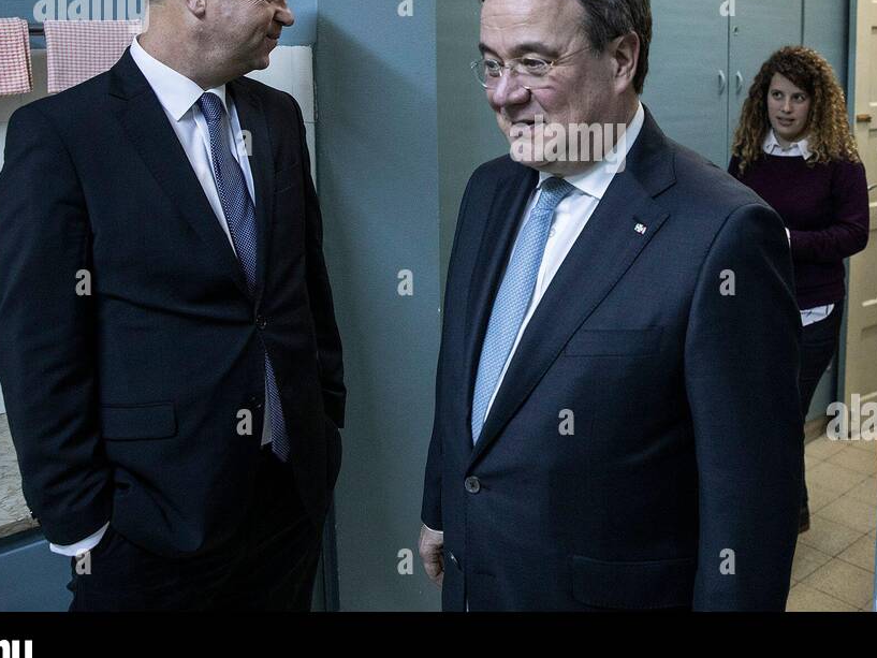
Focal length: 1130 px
Does the man with glasses at <609, 332> lie beyond 300 cm of the camera? Return a boolean. -> False
For the man in dark suit at <175, 297> and the surface at <579, 450>, how much farther from the camera is the first? -> 32 cm.
I need to know if the eyeglasses is closer than 100 cm to the camera. Return a boolean. -> False
So how far away from us is the surface at <185, 252> in this picture? -> 164 cm.
Are the camera and the surface at <108, 101> less than 280 cm apart? Return a boolean. -> True
Looking at this photo, what's the depth of the surface at <143, 385>? -> 162 cm.
